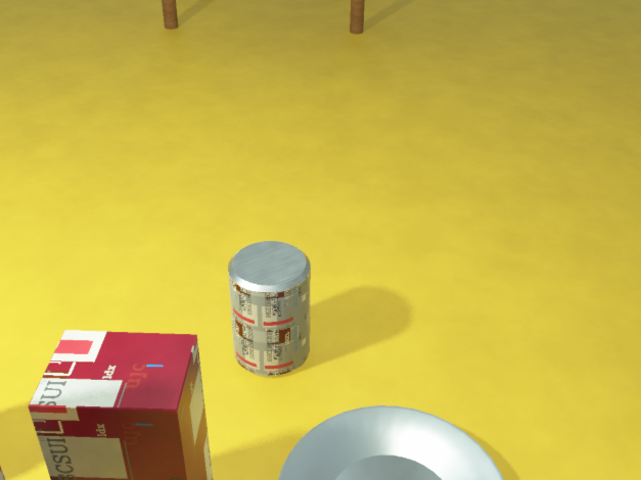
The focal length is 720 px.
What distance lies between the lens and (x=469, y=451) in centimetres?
59.2

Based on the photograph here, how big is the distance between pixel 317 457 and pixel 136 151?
596 mm

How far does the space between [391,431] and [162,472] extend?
0.22 meters

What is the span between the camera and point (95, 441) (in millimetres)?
443

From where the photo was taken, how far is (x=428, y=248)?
85.0 cm

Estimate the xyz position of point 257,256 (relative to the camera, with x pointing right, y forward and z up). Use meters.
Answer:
(-0.057, 0.650, -0.015)

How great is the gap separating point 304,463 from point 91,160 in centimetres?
60.0

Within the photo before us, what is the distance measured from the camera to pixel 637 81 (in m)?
1.28

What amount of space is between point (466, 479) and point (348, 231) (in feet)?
1.22

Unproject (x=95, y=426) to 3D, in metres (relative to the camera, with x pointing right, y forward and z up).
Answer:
(-0.135, 0.435, -0.112)

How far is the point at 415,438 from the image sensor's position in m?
0.61

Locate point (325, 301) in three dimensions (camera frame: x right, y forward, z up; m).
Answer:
(0.006, 0.769, -0.066)

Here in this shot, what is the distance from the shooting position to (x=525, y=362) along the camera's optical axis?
2.296 ft

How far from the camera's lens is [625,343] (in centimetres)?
72.2

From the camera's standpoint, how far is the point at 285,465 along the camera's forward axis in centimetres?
57.6

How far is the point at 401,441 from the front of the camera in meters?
0.61

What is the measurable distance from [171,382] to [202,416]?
79 millimetres
